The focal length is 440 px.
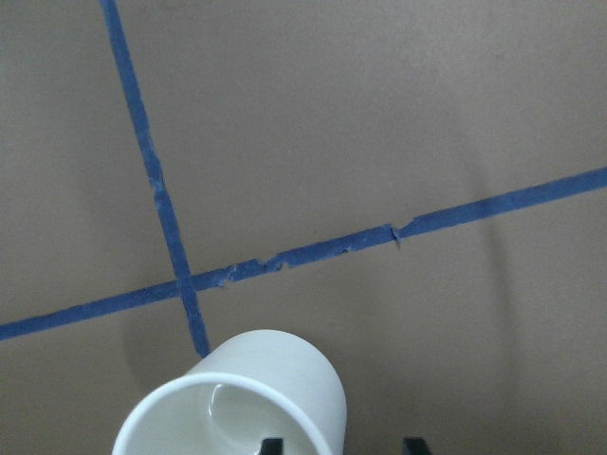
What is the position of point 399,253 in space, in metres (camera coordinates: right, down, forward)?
(0.052, 0.015, 0.242)

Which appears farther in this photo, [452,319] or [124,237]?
[124,237]

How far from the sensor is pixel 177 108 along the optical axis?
10.16 inches

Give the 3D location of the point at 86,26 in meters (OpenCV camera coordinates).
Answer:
(-0.132, -0.122, 0.265)

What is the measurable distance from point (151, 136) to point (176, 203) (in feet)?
0.139

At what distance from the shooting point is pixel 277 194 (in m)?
0.251

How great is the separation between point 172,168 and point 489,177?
179mm

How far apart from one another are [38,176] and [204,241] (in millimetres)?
116

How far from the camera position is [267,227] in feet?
0.827

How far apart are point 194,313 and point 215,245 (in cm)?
4.2

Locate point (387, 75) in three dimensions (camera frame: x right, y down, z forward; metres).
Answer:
(0.045, -0.082, 0.239)

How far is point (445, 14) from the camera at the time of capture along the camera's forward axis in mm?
234

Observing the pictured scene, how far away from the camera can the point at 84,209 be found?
0.885 feet

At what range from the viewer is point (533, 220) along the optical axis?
0.230 m

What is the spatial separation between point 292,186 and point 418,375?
0.127 metres

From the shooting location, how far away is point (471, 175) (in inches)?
9.21

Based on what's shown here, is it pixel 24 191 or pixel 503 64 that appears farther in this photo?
pixel 24 191

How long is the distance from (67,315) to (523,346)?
10.52 inches

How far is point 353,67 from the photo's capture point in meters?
0.242

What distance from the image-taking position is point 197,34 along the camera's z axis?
0.254 meters

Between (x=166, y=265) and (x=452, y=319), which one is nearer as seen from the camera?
(x=452, y=319)
